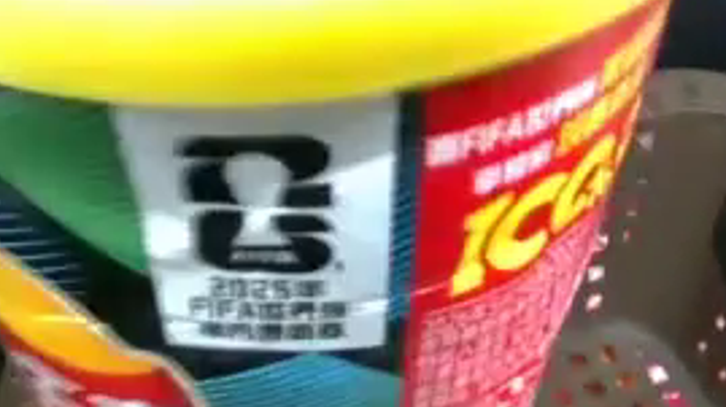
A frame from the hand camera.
From the lens, the spot at <689, 84> is about three hundred three millimetres away.
The Euclidean distance from the spot at <719, 362> to the spot at <686, 405> measures nineteen millimetres.
The actual distance between the spot at <697, 351> and the spot at <689, 84> is close to ninety-three millimetres.
From the viewpoint of this photo, the spot at <697, 351> is three hundred thirteen millimetres away.
